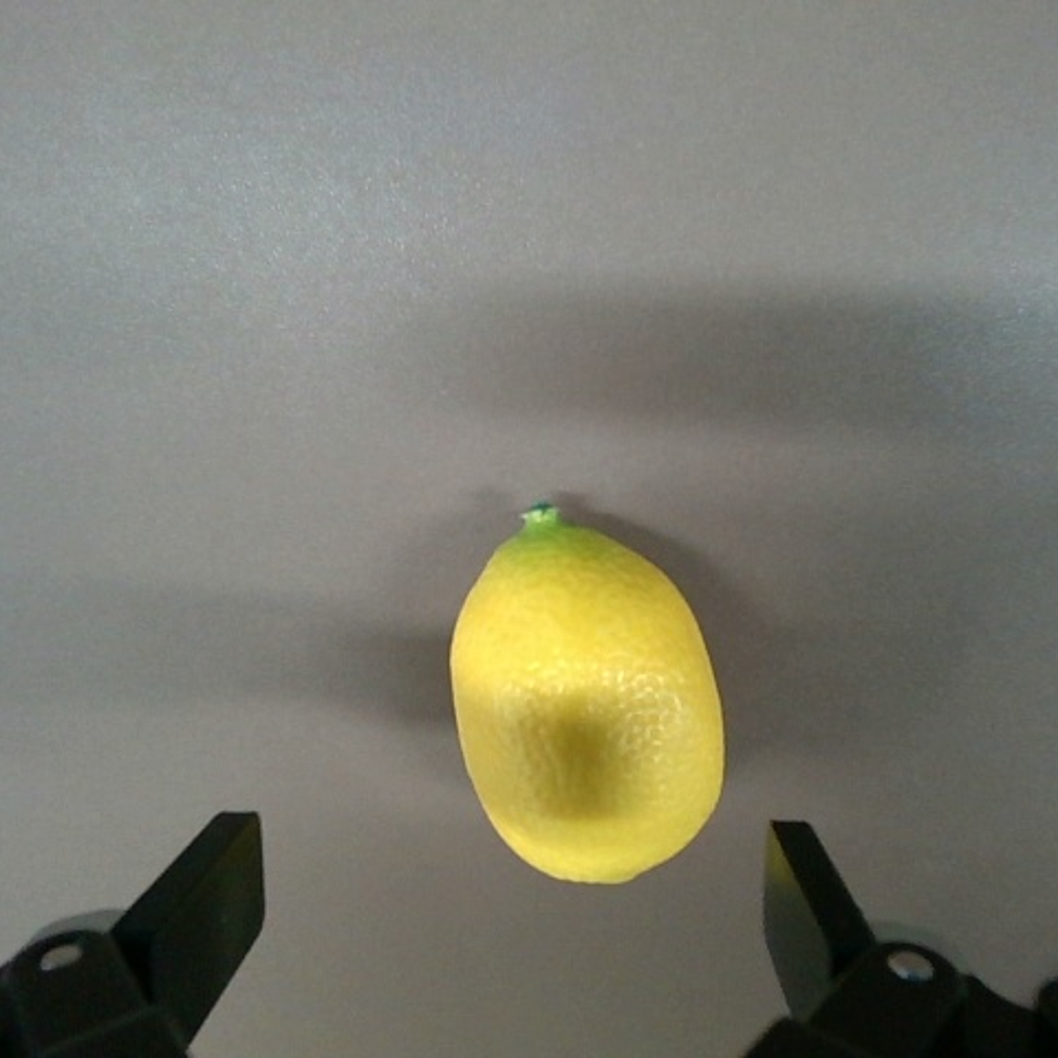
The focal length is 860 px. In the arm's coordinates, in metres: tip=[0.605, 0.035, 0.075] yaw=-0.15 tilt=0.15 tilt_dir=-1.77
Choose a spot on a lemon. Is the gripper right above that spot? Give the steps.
Lemon: at (587, 695)
Spot straight below the gripper: (522, 797)
Error right in the image ≈ 0.015 m
Error up in the image ≈ 0.023 m
Image right, in the arm's axes = (cos(yaw), sin(yaw)) = (cos(-0.15), sin(-0.15)) = (0.989, -0.149)
Image up, in the arm's axes = (-sin(yaw), cos(yaw)) = (0.149, 0.989)
Move = error right × image right + error up × image up = 0.015 × (0.989, -0.149) + 0.023 × (0.149, 0.989) = (0.018, 0.021) m
Goal = tip + move = (0.605, 0.035) + (0.018, 0.021) = (0.623, 0.056) m
Distance to move = √(0.018² + 0.021²) = 0.028 m
Lined up (within 0.02 m)? 0.028 ≥ 0.02, so no
